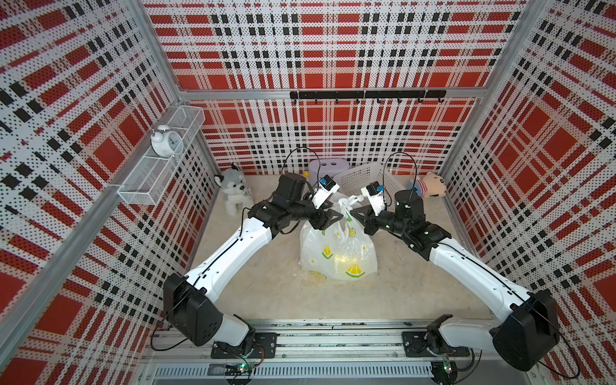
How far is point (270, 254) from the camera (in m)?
0.957
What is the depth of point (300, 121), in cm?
103.7
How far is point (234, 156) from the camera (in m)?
1.179
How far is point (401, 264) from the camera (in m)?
0.930
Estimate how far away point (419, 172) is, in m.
1.271
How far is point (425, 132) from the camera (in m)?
1.084
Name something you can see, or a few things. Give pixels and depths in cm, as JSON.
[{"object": "white wire mesh shelf", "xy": [187, 120], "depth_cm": 91.8}, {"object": "grey husky plush toy", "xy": [238, 195], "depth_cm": 100.9}]
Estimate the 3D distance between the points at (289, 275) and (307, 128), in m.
0.640
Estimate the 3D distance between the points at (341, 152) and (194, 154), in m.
0.685
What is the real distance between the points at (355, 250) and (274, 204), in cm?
38.3
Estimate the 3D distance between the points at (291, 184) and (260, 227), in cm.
12.6
